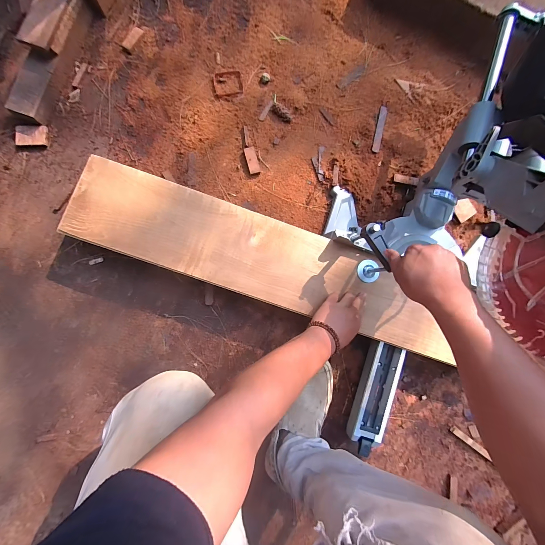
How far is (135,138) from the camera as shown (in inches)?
26.32

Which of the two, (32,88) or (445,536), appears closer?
(445,536)

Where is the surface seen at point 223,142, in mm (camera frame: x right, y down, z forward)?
(-128, -336, 678)

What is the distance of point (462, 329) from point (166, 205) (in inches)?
21.73

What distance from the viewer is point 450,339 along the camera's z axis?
1.044 ft

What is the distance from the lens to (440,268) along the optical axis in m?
0.356

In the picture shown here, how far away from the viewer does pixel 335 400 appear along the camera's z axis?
0.630 meters

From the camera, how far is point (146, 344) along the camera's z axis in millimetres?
604

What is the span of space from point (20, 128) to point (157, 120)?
0.336m

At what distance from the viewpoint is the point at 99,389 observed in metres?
0.601

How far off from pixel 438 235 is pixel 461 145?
20.2 centimetres

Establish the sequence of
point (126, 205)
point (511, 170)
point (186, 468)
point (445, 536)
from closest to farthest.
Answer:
point (186, 468), point (445, 536), point (511, 170), point (126, 205)

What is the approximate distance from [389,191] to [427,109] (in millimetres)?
271

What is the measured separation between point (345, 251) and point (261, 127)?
397mm

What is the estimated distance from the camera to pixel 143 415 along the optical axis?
1.067ft

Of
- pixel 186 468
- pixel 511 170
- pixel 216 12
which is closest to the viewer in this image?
pixel 186 468

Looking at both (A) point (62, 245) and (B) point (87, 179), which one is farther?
(A) point (62, 245)

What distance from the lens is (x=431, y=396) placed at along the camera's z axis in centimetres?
65.9

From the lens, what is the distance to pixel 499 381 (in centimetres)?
26.1

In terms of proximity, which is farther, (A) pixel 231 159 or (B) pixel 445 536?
(A) pixel 231 159

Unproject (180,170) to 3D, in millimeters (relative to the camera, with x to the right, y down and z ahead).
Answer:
(-235, -259, 666)

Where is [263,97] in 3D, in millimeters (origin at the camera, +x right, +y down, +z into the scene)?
(-24, -468, 701)

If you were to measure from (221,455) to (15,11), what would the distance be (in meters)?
1.178
